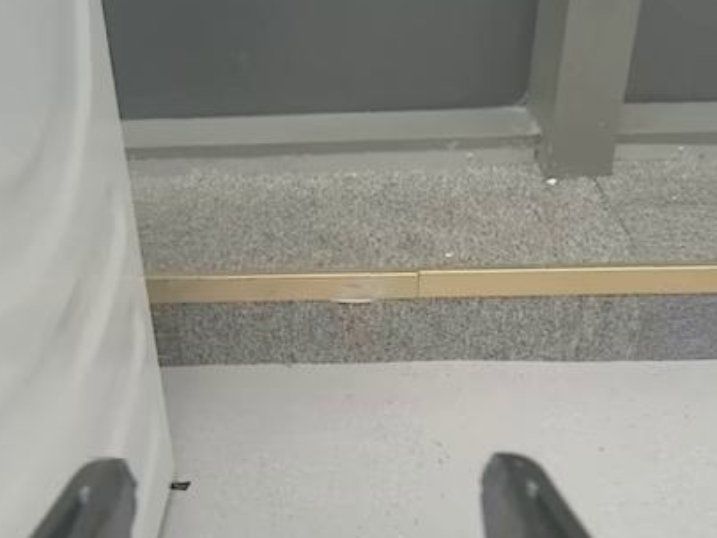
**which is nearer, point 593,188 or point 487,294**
point 487,294

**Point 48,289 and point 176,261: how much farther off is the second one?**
46.5 centimetres

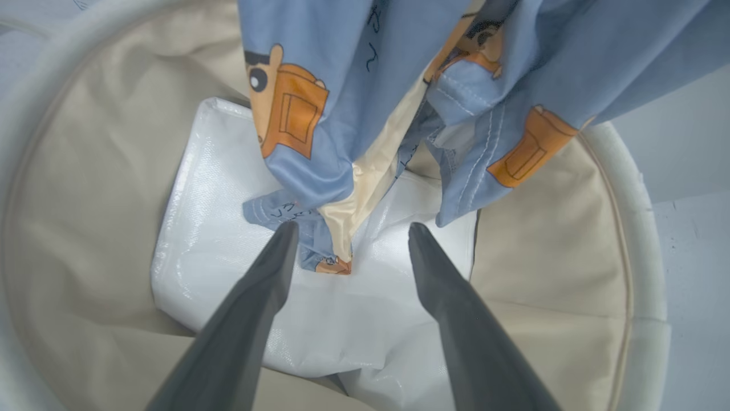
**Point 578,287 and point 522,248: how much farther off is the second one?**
3.2 centimetres

